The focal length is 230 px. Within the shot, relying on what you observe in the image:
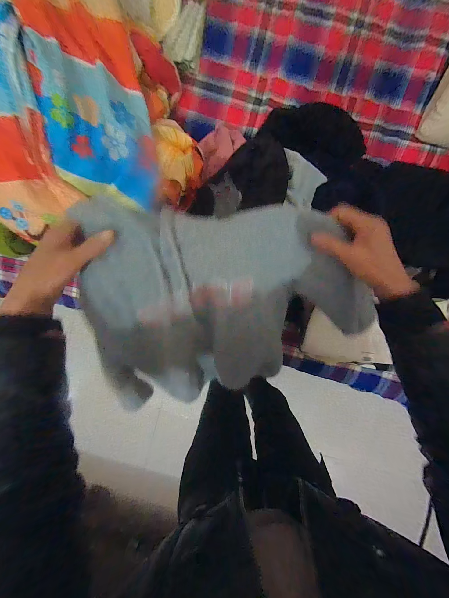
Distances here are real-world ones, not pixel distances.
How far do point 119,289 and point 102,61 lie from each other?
1.830ft

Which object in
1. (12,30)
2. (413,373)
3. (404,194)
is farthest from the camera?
(404,194)

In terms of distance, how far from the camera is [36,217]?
0.541 m

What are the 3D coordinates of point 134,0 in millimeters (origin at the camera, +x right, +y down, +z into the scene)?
(-244, -812, 614)

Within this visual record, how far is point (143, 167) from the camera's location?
57.7 cm

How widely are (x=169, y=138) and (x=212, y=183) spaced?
0.160 m

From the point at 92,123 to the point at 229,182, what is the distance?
335 mm

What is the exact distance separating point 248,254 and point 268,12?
0.853 metres

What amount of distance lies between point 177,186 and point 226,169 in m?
0.141

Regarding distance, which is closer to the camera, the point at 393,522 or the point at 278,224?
the point at 278,224

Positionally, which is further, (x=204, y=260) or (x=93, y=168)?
(x=93, y=168)

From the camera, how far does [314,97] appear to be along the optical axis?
68.8cm

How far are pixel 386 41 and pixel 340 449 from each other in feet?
4.373

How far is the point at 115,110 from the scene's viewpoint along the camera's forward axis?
0.510 m

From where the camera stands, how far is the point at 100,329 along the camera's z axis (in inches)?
14.05

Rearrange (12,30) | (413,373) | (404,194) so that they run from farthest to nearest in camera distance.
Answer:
(404,194), (12,30), (413,373)

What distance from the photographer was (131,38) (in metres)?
0.519

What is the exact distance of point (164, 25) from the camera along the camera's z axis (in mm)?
654

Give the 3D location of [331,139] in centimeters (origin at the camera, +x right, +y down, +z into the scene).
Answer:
(31.3, -46.8, 66.1)

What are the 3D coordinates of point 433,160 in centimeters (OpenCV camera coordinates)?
(65.7, -43.5, 71.1)

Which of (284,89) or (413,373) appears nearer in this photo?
(413,373)

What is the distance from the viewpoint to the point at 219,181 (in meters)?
0.638

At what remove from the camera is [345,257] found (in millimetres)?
296
